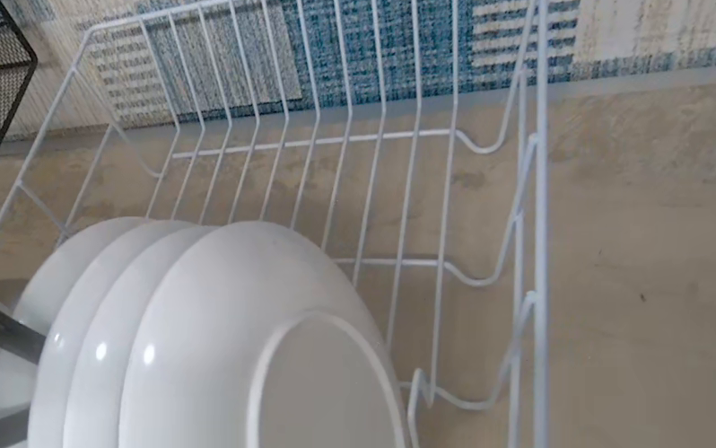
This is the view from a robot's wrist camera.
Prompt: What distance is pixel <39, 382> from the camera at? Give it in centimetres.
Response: approx. 19.4 centimetres

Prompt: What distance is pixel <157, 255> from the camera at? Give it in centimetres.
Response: approx. 23.2 centimetres

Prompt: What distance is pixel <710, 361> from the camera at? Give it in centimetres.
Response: approx. 37.0 centimetres

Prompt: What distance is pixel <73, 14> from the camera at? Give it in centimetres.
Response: approx. 54.3 centimetres

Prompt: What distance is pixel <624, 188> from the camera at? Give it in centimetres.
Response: approx. 45.0 centimetres

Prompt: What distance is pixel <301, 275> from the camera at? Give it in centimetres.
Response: approx. 26.9 centimetres

